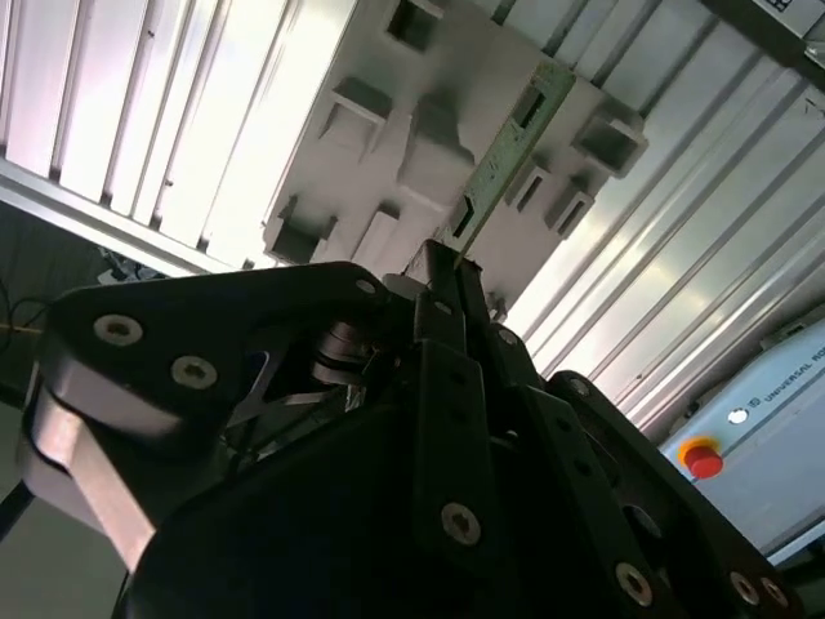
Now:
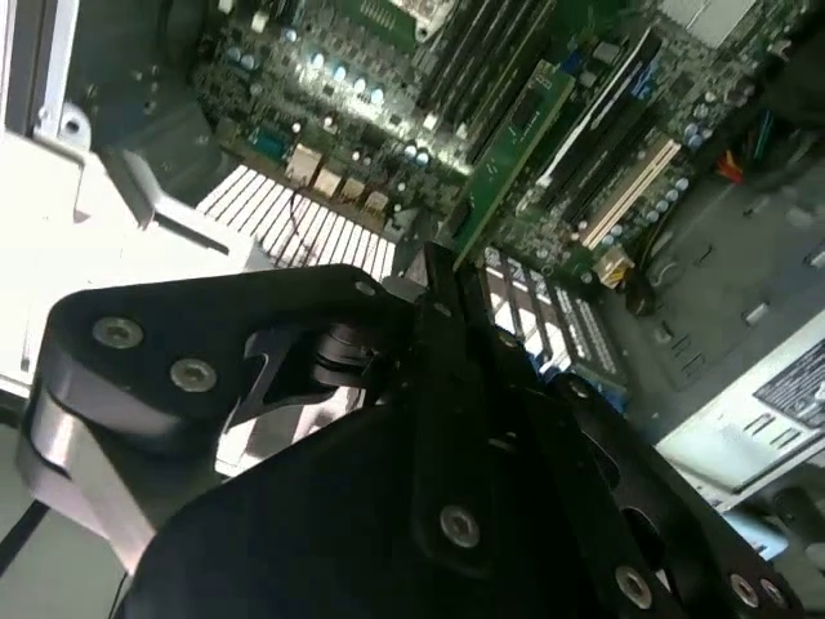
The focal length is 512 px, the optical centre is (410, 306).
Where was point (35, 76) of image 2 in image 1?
out of view
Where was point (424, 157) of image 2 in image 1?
out of view
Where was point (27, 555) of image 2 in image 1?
[21, 540]
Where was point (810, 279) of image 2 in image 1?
out of view
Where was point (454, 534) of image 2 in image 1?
on the gripper
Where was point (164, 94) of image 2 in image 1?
out of view
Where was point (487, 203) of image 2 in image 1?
moved
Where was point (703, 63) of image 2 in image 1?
out of view
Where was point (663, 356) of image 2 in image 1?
out of view
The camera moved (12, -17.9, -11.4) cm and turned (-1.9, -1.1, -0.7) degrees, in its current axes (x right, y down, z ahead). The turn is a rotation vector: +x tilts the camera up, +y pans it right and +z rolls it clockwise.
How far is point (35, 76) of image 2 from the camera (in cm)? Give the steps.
Same point in image 1: out of view, so can't triangulate
Estimated depth ≈ 18.8 cm
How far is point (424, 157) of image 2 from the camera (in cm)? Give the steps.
Same point in image 1: out of view, so can't triangulate
Estimated depth ≈ 34.0 cm
